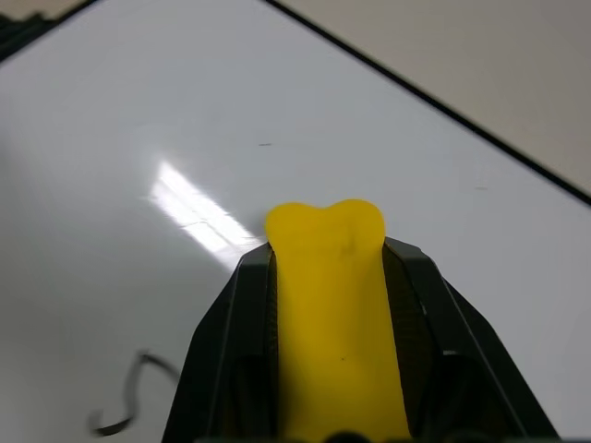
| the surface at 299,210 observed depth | 10.2 centimeters. |
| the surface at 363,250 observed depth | 9.5 centimeters. |
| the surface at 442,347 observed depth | 6.1 centimeters. |
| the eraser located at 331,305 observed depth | 8.8 centimeters. |
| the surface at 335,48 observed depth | 15.3 centimeters. |
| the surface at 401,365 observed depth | 7.7 centimeters. |
